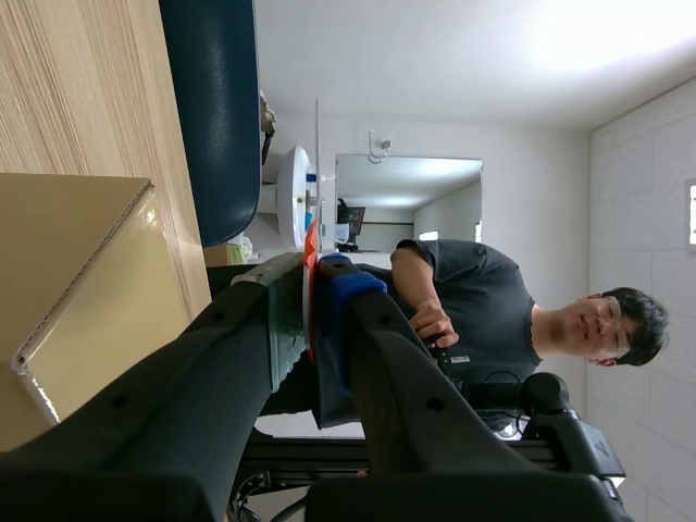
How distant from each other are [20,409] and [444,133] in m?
2.841

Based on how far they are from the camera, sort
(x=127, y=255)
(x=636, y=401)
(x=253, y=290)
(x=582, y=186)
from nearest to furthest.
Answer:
1. (x=253, y=290)
2. (x=127, y=255)
3. (x=636, y=401)
4. (x=582, y=186)

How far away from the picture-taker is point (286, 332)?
0.112 metres

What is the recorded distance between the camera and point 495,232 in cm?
275.0

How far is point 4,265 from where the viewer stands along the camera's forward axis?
0.127 m

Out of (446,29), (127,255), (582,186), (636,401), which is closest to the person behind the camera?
(127,255)

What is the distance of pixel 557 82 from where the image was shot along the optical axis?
210.0cm

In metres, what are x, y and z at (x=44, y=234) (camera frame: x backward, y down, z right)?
(-0.141, -0.008, -0.104)

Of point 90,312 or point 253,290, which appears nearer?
point 253,290

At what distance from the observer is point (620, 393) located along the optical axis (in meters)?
2.455

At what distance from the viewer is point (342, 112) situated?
8.718ft

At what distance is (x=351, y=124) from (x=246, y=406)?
2.799 metres

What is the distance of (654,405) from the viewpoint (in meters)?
2.218

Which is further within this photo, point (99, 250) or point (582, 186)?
point (582, 186)

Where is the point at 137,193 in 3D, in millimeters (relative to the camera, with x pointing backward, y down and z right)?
(-166, -26, -85)

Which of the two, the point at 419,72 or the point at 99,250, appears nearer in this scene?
the point at 99,250

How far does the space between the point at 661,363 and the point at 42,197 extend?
2696mm

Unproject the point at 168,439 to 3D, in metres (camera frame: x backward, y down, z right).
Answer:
(-0.062, 0.027, -0.027)

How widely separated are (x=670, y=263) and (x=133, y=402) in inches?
103.27

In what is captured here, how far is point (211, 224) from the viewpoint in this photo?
602 mm

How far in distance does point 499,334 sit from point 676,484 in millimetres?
1803

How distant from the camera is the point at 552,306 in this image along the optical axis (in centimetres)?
274.4

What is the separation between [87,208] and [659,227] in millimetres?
2634
